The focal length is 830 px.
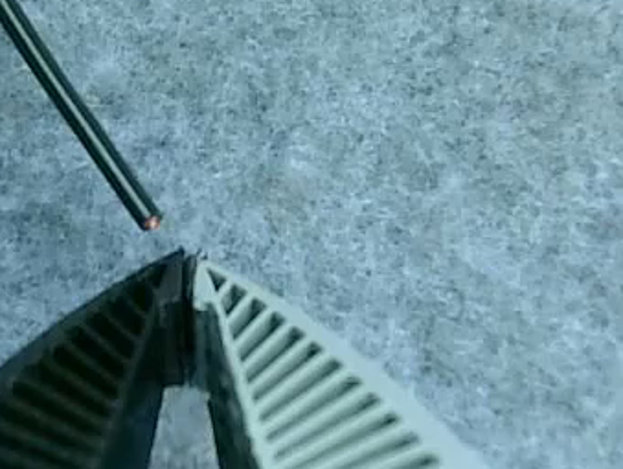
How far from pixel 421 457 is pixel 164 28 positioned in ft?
0.312

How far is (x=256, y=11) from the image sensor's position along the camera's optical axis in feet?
0.503

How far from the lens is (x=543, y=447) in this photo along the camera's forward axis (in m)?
0.155

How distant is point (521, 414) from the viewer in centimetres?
15.5

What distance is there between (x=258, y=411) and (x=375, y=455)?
0.014 m

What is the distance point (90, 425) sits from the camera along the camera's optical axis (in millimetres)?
94

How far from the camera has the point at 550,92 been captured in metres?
0.158

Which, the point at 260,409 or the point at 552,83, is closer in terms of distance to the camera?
the point at 260,409

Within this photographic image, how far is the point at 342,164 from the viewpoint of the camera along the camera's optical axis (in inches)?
6.06

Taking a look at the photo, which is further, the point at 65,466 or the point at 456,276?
the point at 456,276

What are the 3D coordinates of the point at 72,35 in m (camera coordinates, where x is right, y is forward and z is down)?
(-0.045, 0.150, -0.037)

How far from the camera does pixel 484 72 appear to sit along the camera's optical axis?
157 millimetres

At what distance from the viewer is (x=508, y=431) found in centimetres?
15.5

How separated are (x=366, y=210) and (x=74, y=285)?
5.5cm

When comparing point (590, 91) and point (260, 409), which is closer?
point (260, 409)

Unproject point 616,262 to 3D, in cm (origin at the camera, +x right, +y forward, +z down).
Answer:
(5.5, 15.8, 0.5)

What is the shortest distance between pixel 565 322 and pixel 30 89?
107 mm

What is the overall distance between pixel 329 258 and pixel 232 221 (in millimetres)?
19

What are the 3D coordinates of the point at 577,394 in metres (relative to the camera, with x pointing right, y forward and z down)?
(0.047, 0.157, 0.028)

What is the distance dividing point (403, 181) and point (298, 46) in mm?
32

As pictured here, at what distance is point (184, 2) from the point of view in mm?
152
